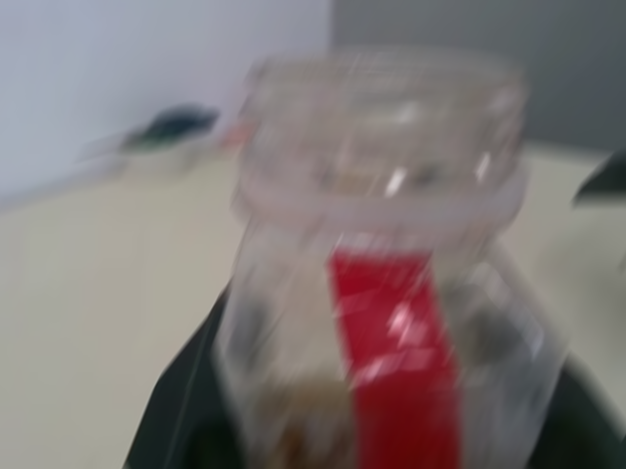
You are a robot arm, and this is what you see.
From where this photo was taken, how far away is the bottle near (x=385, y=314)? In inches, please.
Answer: ~2.4 inches.
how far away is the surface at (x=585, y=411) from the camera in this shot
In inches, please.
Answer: ~2.4 inches.
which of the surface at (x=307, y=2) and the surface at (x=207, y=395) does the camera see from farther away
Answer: The surface at (x=307, y=2).
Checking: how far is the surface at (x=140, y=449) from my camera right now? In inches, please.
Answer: ~2.3 inches.
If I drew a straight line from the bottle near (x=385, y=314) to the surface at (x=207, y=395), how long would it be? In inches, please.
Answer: ~1.1 inches.
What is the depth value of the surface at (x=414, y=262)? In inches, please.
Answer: ~2.6 inches.
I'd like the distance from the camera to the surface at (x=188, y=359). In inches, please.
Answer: ~2.7 inches.
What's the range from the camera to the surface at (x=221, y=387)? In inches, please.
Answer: ~2.4 inches.
